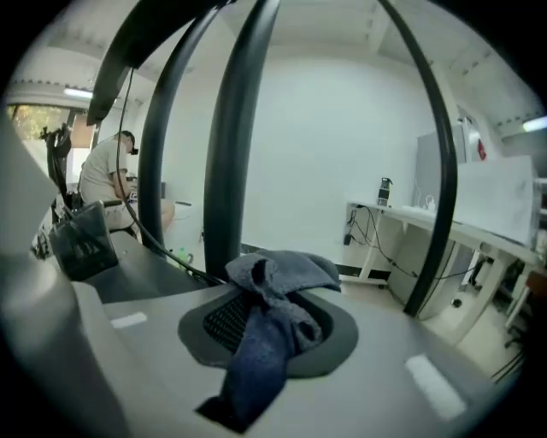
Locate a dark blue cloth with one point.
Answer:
(260, 358)

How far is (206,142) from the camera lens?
977 millimetres
